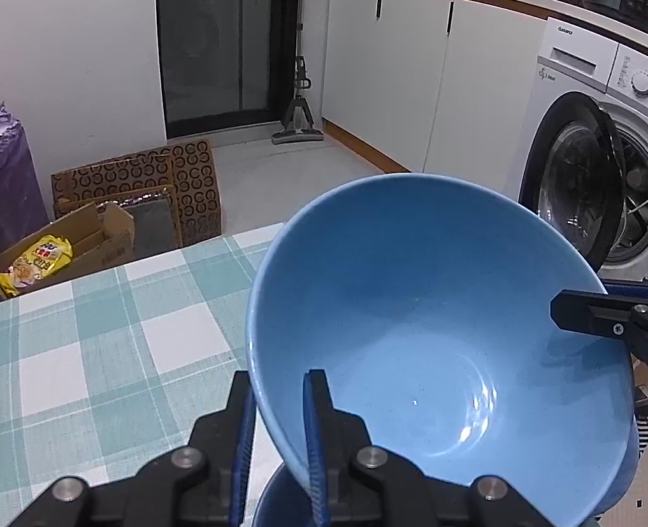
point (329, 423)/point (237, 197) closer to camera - point (329, 423)
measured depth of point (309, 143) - 1946 millimeters
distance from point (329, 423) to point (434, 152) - 1482 millimeters
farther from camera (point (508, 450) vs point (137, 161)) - point (137, 161)
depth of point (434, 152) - 1430 millimeters
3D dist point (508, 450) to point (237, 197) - 1423 millimeters
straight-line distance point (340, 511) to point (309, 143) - 1996 millimeters
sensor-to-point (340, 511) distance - 64 millimeters
